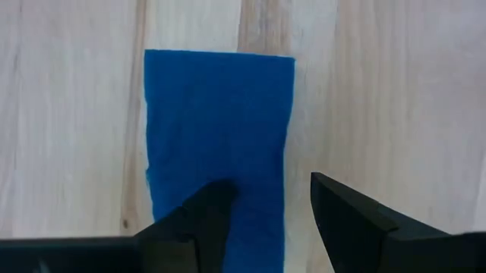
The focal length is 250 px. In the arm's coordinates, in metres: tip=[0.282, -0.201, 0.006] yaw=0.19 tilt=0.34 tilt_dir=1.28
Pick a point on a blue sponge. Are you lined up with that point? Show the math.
Blue sponge: pixel (216, 114)
Spot straight below the gripper: (265, 179)
Offset right in the image ≈ -0.022 m
Offset up in the image ≈ 0.030 m
Image right, in the arm's axes = (cos(yaw), sin(yaw)) = (cos(0.19), sin(0.19)) = (0.982, 0.189)
Image up, in the arm's axes = (-sin(yaw), cos(yaw)) = (-0.189, 0.982)
Move = offset right × image right + offset up × image up = -0.022 × (0.982, 0.189) + 0.030 × (-0.189, 0.982) = (-0.027, 0.025) m
Goal = tip + move = (0.282, -0.201) + (-0.027, 0.025) = (0.255, -0.176) m
Length of the move = √((-0.027)² + 0.025²) = 0.037 m
Lined up (within 0.02 m)? 0.037 ≥ 0.02, so no
